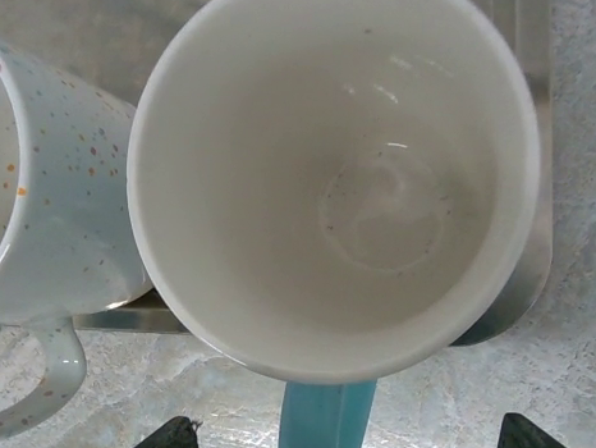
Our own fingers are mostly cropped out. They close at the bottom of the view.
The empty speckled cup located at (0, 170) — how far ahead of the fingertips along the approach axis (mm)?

~128 millimetres.

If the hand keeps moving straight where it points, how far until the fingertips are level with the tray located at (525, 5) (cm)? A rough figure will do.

~14 centimetres.

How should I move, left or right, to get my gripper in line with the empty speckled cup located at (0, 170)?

Left.

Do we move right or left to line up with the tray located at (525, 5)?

Right.

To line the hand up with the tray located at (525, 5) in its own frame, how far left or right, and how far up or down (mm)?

Right by 66 millimetres; up by 77 millimetres.

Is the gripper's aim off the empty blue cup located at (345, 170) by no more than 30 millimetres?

Yes.

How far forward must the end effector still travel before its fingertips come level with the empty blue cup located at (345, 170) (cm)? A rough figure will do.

~13 centimetres.

